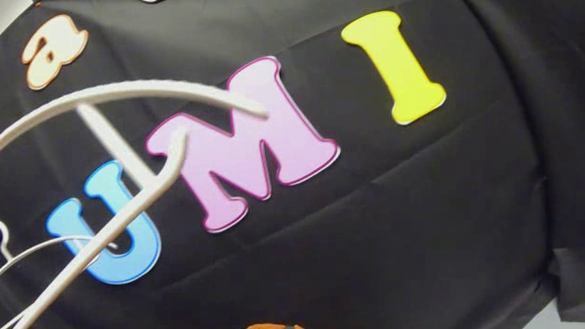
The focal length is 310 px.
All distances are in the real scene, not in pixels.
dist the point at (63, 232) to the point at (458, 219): 1005 millimetres
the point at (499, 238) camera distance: 679 millimetres
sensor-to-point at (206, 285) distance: 610 millimetres
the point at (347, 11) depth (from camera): 620 millimetres
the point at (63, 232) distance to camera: 591 millimetres
